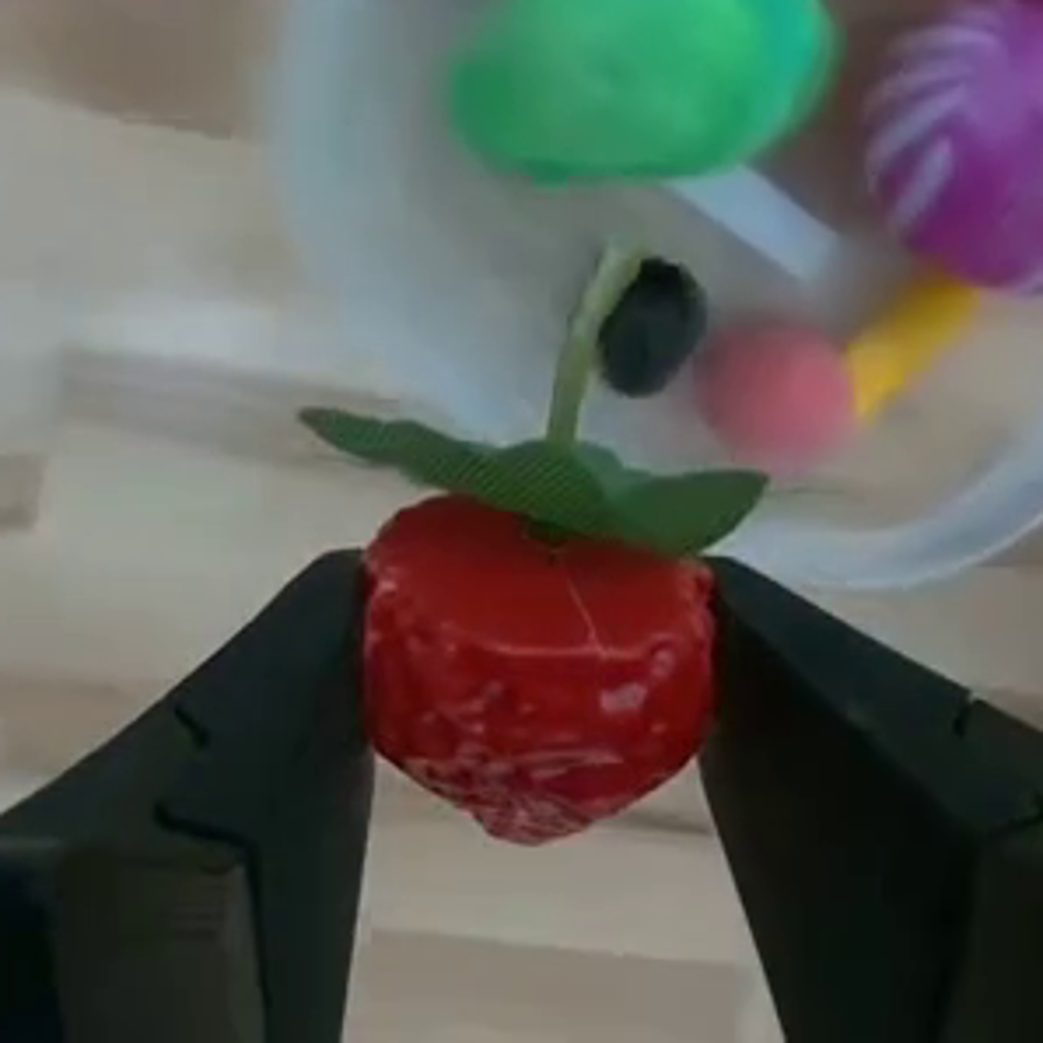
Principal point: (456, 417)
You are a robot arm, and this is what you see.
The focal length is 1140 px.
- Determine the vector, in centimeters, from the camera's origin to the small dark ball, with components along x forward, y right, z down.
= 22.1, 3.9, -1.7
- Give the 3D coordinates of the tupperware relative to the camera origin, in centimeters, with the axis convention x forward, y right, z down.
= 23.5, -0.1, -3.4
